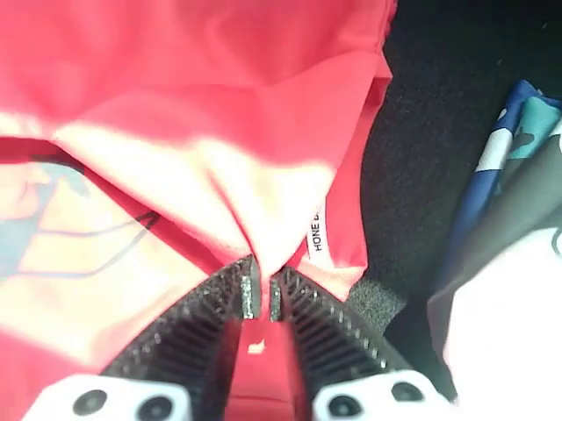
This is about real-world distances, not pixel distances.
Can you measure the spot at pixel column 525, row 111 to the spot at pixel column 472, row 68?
3.4 centimetres.
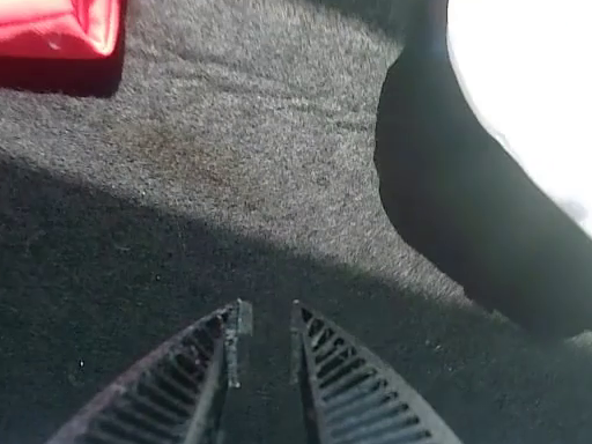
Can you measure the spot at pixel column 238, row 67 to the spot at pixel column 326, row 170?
5.7 centimetres.
